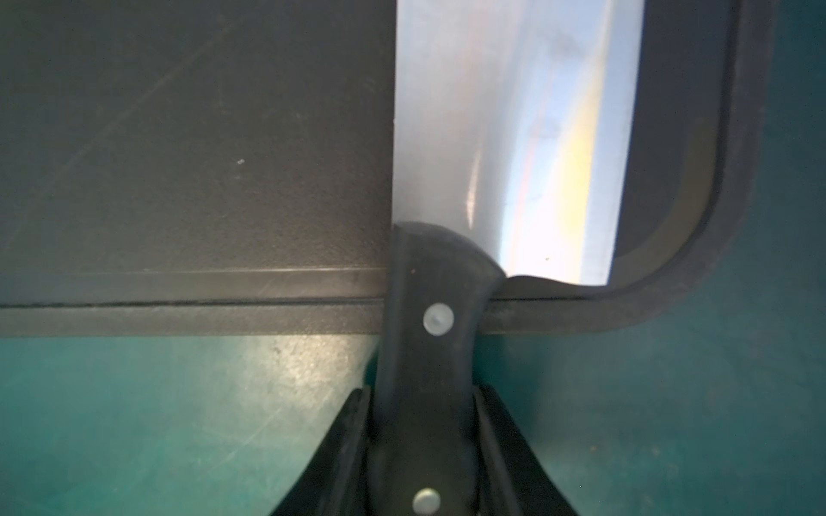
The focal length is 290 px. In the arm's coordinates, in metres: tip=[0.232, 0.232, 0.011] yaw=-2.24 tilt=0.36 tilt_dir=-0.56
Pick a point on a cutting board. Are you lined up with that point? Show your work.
Cutting board: pixel (178, 134)
Going straight down, the gripper lands at: (425, 420)
Error right in the image ≈ -0.076 m
Error up in the image ≈ 0.084 m
Image right, in the arm's axes = (cos(yaw), sin(yaw)) = (cos(-2.24), sin(-2.24)) = (-0.620, -0.784)
Image up, in the arm's axes = (-sin(yaw), cos(yaw)) = (0.784, -0.620)
Move = error right × image right + error up × image up = -0.076 × (-0.620, -0.784) + 0.084 × (0.784, -0.620) = (0.113, 0.008) m
Goal = tip + move = (0.232, 0.232) + (0.113, 0.008) = (0.345, 0.240) m
Distance to move = √(0.113² + 0.008²) = 0.113 m
Lined up (within 0.02 m)? 0.113 ≥ 0.02, so no
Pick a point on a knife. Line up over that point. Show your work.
Knife: pixel (514, 134)
Going straight down, the gripper lands at: (425, 420)
Error right in the image ≈ 0.023 m
Error up in the image ≈ 0.082 m
Image right, in the arm's axes = (cos(yaw), sin(yaw)) = (cos(-2.24), sin(-2.24)) = (-0.620, -0.784)
Image up, in the arm's axes = (-sin(yaw), cos(yaw)) = (0.784, -0.620)
Move = error right × image right + error up × image up = 0.023 × (-0.620, -0.784) + 0.082 × (0.784, -0.620) = (0.050, -0.069) m
Goal = tip + move = (0.232, 0.232) + (0.050, -0.069) = (0.282, 0.163) m
Distance to move = √(0.050² + (-0.069)²) = 0.085 m
Lined up already (within 0.02 m)? 0.085 ≥ 0.02, so no
